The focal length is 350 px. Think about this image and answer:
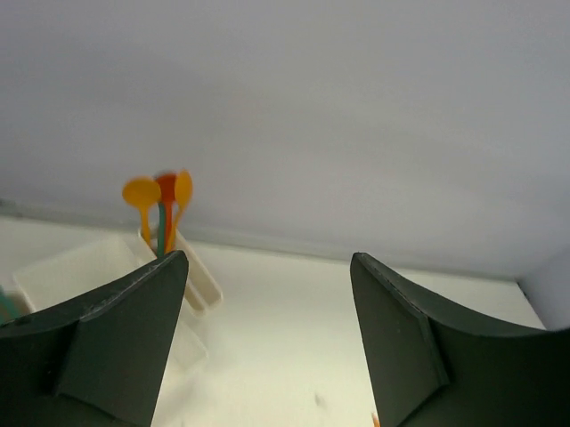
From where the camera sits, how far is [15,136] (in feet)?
1.504

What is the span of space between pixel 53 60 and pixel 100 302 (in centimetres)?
42.3

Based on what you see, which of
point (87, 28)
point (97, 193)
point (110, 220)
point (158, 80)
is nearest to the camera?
point (87, 28)

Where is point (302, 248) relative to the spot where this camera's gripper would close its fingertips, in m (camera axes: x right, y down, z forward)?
(0.046, 0.042, 0.536)

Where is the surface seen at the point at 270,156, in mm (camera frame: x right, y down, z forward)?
(-17, -95, 526)

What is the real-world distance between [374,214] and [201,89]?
15.09 inches

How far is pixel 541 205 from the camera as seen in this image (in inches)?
27.32

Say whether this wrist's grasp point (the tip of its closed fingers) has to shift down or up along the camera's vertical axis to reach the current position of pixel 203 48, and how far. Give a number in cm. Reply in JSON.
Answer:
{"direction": "up", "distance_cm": 21.5}

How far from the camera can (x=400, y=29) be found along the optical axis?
1.341ft

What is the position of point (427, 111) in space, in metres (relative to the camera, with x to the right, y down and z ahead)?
(0.209, -0.155, 0.498)

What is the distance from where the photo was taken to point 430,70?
452 millimetres

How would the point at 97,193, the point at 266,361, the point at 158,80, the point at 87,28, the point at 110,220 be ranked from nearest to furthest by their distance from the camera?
the point at 87,28 < the point at 158,80 < the point at 266,361 < the point at 97,193 < the point at 110,220

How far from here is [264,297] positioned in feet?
1.905

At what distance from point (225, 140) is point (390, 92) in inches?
9.33

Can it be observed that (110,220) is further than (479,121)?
Yes

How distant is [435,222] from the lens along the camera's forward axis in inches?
27.27

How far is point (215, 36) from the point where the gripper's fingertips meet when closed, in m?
0.339

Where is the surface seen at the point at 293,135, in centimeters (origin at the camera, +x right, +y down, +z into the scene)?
(1.7, -12.0, 50.5)

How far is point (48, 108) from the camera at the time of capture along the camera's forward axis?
0.435 meters

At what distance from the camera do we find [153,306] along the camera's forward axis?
0.369 feet

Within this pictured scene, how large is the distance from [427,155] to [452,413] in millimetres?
550

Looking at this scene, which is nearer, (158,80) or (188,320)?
(188,320)

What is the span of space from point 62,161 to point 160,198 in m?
0.212

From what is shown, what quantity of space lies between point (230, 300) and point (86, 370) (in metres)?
0.491

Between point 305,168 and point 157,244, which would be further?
point 305,168

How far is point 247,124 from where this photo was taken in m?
0.482

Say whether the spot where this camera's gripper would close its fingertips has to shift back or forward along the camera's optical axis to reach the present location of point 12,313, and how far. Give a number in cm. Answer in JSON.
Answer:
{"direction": "forward", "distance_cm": 17.6}
